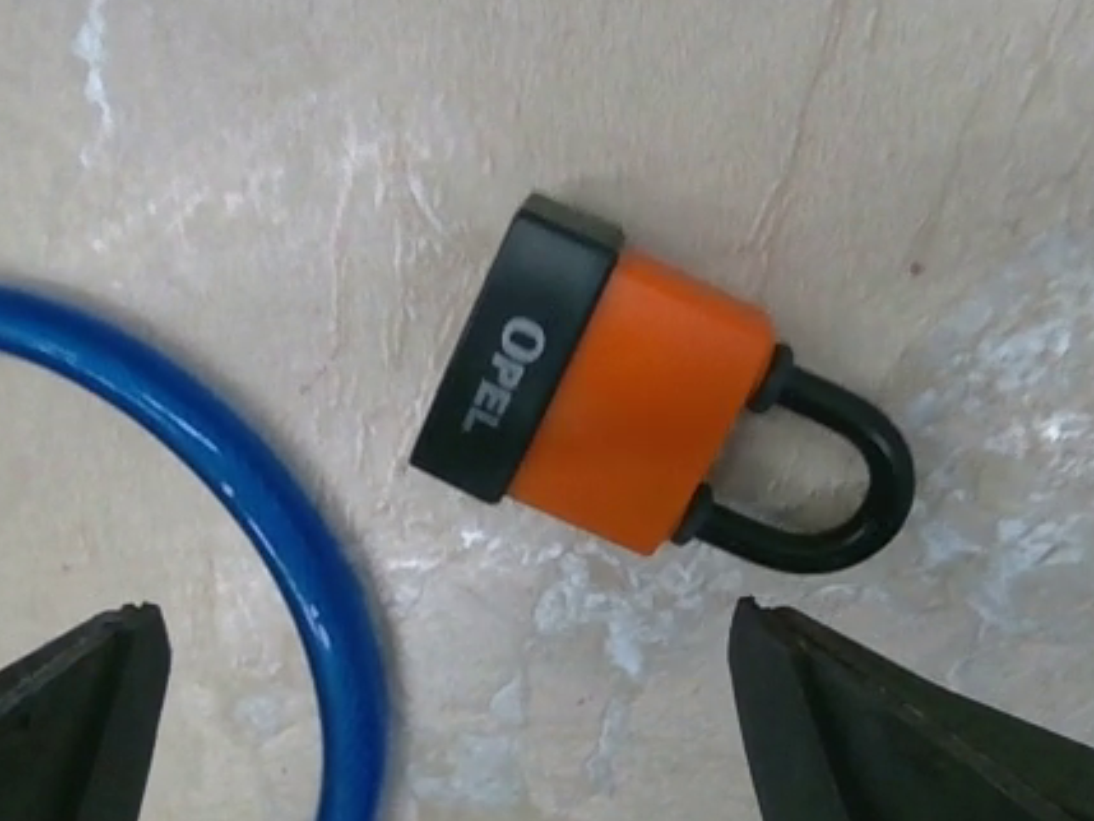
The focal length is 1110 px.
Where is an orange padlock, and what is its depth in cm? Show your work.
Position in the image: (613, 360)
Opposite edges: (467, 325), (898, 524)
Size in pixels = √((898 − 467)² + (524 − 325)²) = 475 px
Real size ≈ 7.2 cm
Distance from the camera = focal length × real size ÷ size in pixels = 1110 × 7.2 ÷ 475 = 16.8 cm
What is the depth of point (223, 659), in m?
0.222
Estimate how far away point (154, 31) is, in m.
0.186
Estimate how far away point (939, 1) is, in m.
0.153
